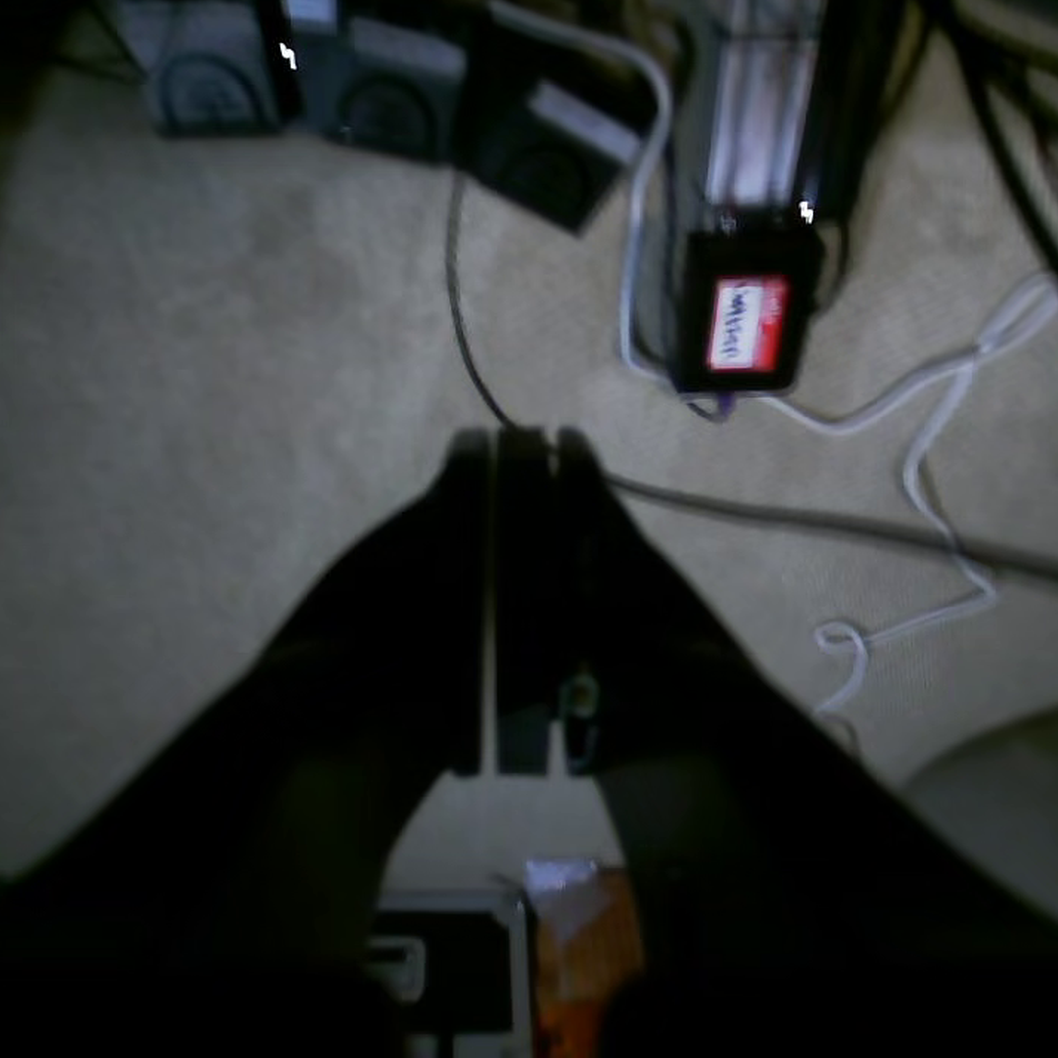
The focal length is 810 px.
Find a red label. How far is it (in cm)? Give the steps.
Position in the image: (747, 321)
Edges: (740, 373), (753, 276)
Size in the image = √((753 - 740)² + (373 - 276)²) = 98 px
Physical size ≈ 7.7 cm
Distance = focal length · physical size / size in the image = 810 · 7.7 / 98 = 63.6 cm
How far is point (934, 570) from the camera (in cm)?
91.2
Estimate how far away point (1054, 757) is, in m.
1.053
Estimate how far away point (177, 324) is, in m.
0.716
